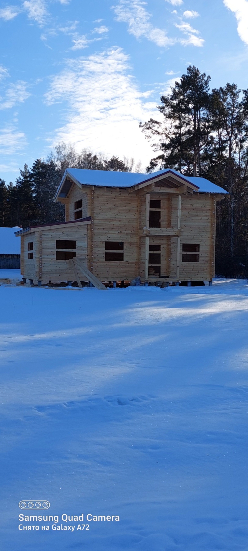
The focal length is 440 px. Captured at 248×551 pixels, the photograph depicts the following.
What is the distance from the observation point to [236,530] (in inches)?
110

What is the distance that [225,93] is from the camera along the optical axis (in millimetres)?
43594

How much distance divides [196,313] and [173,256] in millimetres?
13947

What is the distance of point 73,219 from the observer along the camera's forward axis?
95.3 ft

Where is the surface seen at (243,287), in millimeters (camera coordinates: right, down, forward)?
(7008, 690, 25578)

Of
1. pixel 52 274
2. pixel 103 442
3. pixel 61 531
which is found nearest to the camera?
pixel 61 531

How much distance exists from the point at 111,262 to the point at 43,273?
3959 millimetres

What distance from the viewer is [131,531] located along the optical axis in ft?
9.06

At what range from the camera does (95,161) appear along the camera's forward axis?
2072 inches

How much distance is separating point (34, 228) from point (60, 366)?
18.1 metres

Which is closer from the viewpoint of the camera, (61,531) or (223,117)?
(61,531)

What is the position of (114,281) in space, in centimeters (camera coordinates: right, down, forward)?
(-55, 35, 2522)

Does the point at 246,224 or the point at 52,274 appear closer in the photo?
the point at 52,274

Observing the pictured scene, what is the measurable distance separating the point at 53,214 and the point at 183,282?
26.2m

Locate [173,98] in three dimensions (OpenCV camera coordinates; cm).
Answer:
(506, -1797, 4428)

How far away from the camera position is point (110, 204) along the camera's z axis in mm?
24859

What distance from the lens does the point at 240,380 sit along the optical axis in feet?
19.4

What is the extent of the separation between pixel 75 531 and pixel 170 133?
4594cm

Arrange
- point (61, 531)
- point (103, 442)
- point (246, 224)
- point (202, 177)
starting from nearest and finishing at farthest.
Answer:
point (61, 531), point (103, 442), point (202, 177), point (246, 224)

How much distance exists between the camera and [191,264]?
26.9 metres

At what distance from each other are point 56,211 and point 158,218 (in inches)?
731

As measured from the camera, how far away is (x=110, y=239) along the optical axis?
25047 mm

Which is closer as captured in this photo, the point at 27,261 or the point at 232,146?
the point at 27,261
